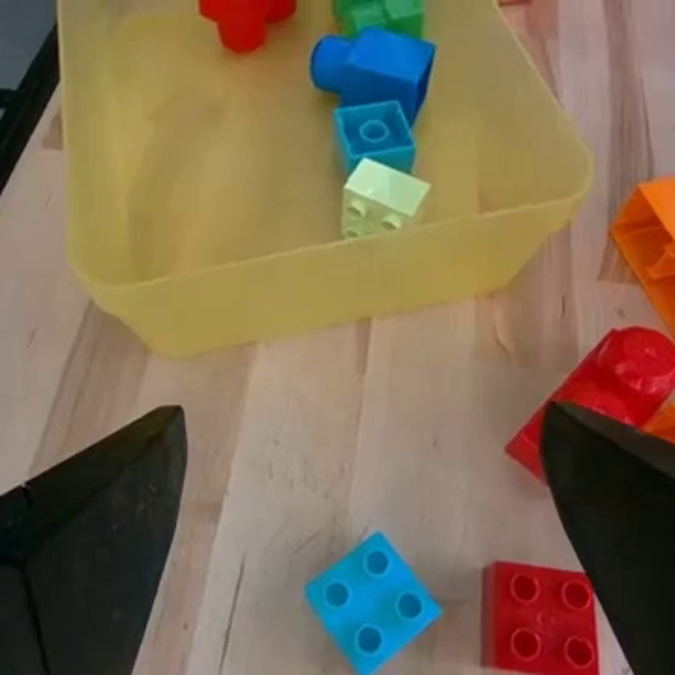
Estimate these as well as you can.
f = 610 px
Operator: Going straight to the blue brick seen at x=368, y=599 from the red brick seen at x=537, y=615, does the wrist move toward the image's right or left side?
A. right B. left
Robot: B
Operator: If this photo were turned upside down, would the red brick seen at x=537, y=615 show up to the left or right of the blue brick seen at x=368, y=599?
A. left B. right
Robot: A
